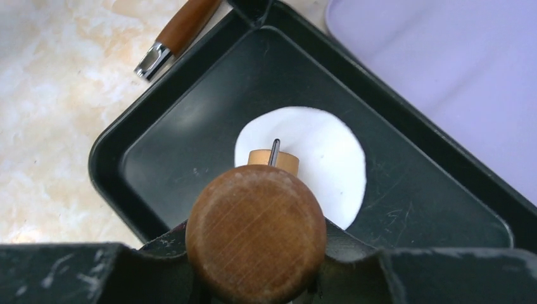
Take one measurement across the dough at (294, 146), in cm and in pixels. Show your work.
Physical size ~ 11.8 cm
Edge pixels: (251, 121), (365, 187)
Apparent size = sqrt((365 - 251)**2 + (187 - 121)**2) = 132 px
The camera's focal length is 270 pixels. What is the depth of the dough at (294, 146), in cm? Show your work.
Distance from the camera = focal length * physical size / apparent size = 270 * 11.8 / 132 = 24.1 cm
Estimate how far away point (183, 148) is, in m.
0.260
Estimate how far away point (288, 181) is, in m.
0.075
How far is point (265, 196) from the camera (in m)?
0.072
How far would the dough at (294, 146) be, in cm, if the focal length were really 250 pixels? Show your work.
Distance from the camera = focal length * physical size / apparent size = 250 * 11.8 / 132 = 22.3 cm
